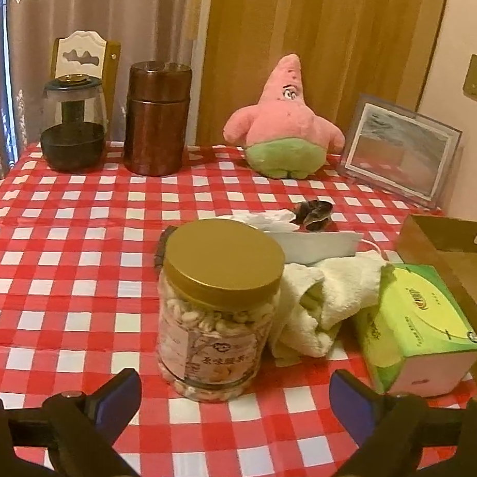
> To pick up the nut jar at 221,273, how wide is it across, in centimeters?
approximately 9.0 centimeters
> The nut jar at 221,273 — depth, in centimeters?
approximately 27.6 centimeters
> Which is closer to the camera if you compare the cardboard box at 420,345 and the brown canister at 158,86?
the cardboard box
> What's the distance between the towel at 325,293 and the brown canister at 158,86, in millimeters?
approximately 444 millimeters
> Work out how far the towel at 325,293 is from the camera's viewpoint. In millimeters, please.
approximately 366 millimeters
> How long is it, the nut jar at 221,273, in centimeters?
approximately 16.2 centimeters
